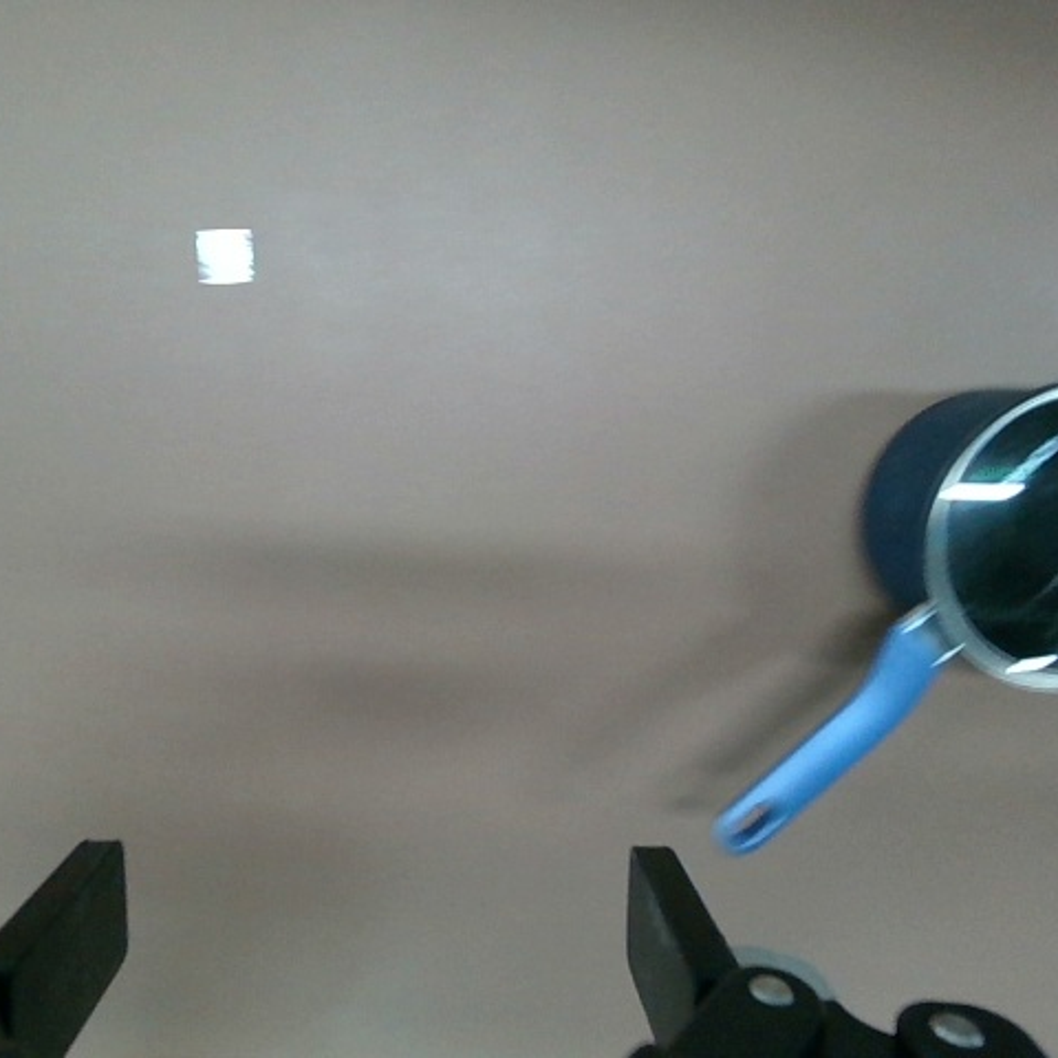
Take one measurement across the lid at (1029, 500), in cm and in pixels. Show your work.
True size ≈ 15.8 cm
Edge pixels: (1029, 400), (1029, 684)
Size in pixels = 684 - 400 = 284 px
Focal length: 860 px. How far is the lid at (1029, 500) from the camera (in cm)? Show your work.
Distance = focal length · true size / size in pixels = 860 · 15.8 / 284 = 47.8 cm
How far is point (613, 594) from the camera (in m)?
0.544
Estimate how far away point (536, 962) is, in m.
0.585
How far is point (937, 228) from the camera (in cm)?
51.2
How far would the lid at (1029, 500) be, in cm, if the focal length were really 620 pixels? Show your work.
Distance = focal length · true size / size in pixels = 620 · 15.8 / 284 = 34.5 cm
